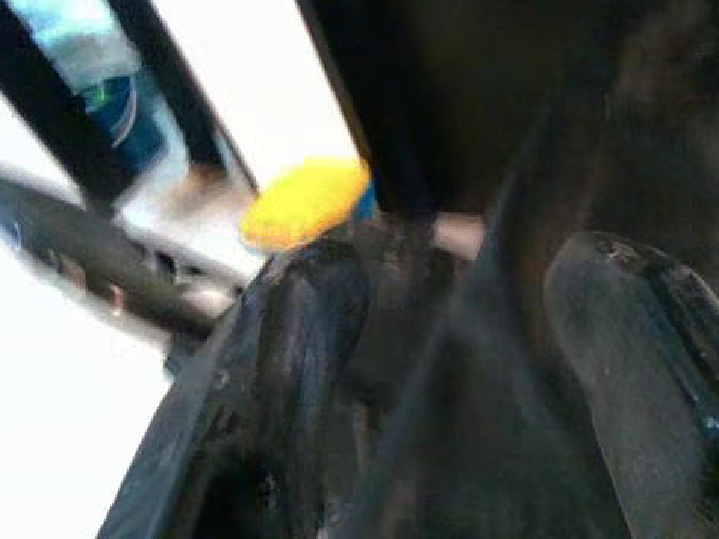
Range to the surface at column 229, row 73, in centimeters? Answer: About 91cm.
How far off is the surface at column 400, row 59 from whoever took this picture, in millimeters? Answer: That's 882mm.
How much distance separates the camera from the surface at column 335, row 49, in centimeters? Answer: Somewhere near 82cm.
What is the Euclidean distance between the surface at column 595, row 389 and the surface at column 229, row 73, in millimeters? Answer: Roughly 914mm in a straight line.
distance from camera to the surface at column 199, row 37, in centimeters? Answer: Close to 89cm.
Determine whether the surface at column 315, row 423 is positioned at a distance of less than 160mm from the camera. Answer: yes
